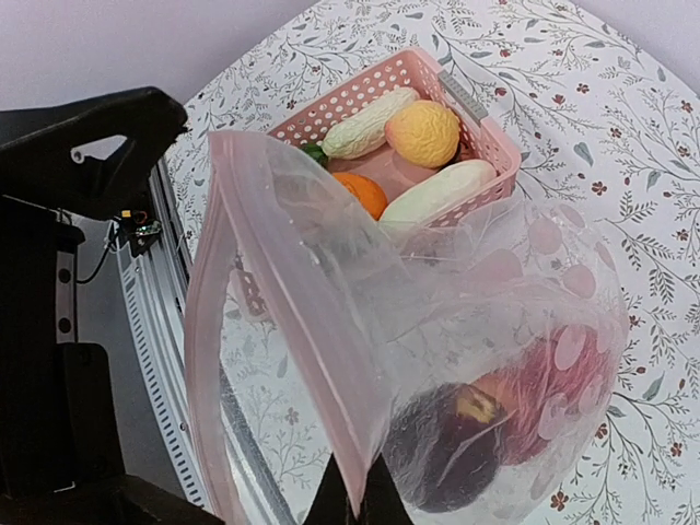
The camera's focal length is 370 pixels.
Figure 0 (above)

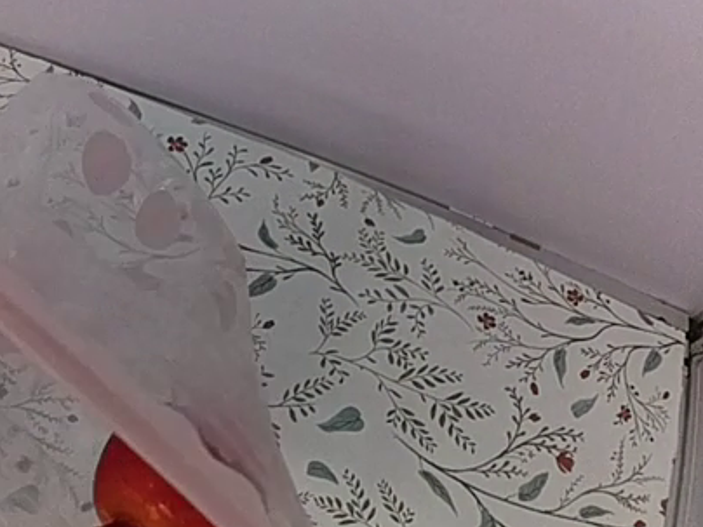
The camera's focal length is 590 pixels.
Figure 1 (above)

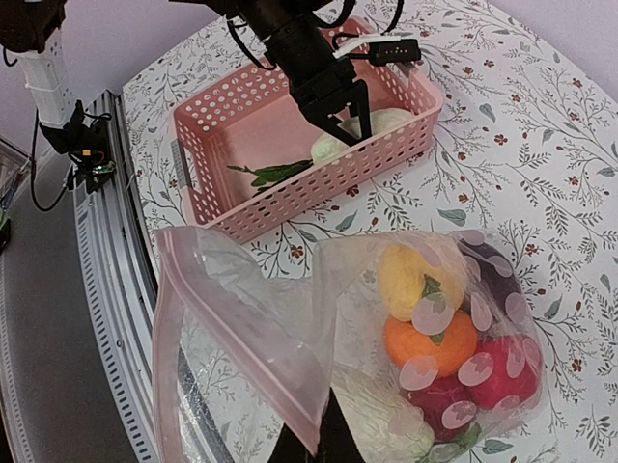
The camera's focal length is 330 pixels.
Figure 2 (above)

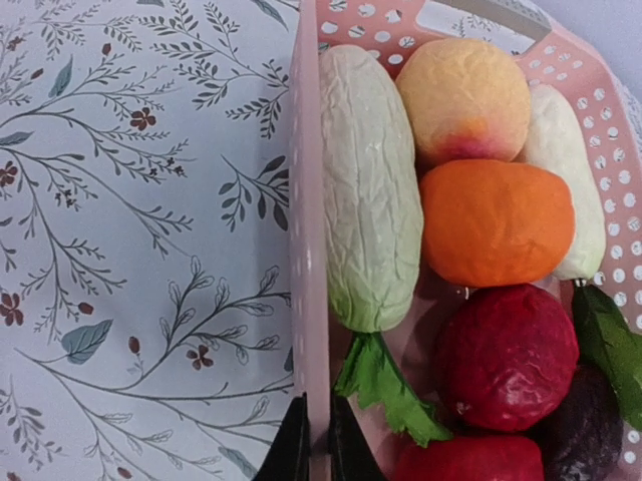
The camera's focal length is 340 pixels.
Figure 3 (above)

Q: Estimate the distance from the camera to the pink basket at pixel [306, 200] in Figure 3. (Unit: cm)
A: 9.0
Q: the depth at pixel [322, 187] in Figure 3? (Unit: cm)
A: 9.0
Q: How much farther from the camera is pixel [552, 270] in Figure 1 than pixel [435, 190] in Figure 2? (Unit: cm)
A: 14.8
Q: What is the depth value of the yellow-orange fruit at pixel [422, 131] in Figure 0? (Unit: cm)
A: 34.9
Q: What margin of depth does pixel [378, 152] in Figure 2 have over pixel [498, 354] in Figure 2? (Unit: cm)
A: 12.1
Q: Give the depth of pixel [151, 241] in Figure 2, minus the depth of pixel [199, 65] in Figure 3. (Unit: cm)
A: 26.7
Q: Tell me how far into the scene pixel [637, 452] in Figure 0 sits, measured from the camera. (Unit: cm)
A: 24.2
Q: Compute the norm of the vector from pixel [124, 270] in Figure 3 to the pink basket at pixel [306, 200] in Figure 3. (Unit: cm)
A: 11.0
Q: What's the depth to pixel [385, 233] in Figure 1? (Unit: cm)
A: 48.5
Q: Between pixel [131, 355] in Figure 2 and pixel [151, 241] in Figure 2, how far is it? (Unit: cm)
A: 16.6
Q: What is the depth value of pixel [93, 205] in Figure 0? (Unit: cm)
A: 11.1
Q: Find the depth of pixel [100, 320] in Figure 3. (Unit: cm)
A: 14.0
